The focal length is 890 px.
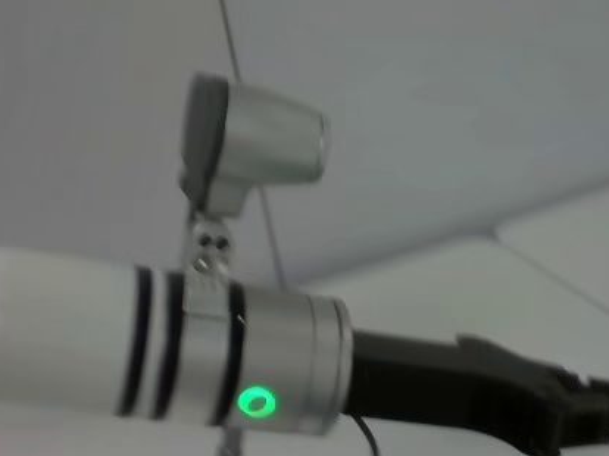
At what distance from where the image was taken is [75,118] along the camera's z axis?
2.183 feet

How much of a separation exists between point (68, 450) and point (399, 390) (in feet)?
1.086

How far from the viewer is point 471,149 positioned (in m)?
0.779

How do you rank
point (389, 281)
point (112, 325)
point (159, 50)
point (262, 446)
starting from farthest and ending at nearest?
point (389, 281), point (159, 50), point (262, 446), point (112, 325)

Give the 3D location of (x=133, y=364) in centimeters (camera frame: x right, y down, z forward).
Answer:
(-6.2, 5.0, 32.8)

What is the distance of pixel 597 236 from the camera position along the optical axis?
75.8 cm

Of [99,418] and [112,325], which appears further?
[99,418]

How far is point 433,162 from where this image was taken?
2.536 ft

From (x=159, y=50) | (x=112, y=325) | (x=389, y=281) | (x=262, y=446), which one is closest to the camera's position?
(x=112, y=325)

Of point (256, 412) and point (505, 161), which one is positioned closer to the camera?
point (256, 412)

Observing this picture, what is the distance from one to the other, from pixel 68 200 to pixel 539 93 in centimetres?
40.4

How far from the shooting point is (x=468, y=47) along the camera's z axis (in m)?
0.738

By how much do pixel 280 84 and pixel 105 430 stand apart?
291 millimetres

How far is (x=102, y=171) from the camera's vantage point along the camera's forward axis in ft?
2.258

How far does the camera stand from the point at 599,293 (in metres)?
0.675

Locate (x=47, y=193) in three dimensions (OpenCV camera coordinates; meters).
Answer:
(-0.191, -0.025, 0.682)

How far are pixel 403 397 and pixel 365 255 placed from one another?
42.8 centimetres

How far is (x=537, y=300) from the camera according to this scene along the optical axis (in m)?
0.682

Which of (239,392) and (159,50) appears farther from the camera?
(159,50)

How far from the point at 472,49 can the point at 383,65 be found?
0.262ft

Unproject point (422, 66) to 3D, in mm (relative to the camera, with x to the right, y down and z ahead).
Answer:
(97, -132, 733)

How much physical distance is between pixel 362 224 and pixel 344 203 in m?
0.027

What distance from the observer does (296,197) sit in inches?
29.44
